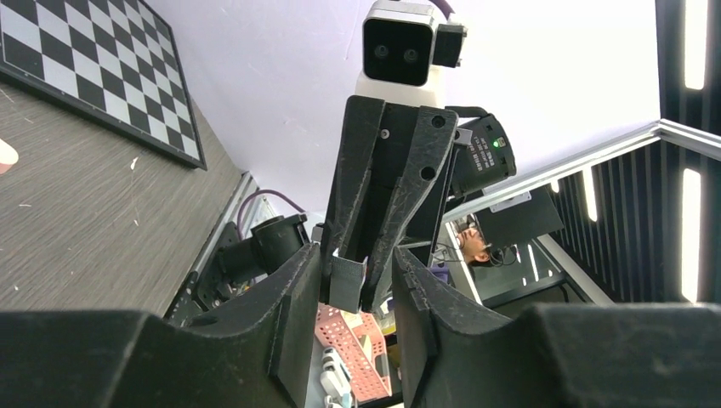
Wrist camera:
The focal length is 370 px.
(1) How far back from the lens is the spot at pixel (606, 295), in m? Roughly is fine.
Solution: Its depth is about 4.06 m.
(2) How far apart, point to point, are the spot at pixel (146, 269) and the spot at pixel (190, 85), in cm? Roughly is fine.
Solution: Somewhere around 45 cm.
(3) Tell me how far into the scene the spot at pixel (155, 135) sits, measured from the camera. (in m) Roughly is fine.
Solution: 0.51 m or so.
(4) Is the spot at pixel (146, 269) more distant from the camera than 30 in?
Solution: No.
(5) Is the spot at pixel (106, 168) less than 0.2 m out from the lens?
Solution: No.
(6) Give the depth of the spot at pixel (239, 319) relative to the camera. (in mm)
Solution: About 70 mm from the camera.
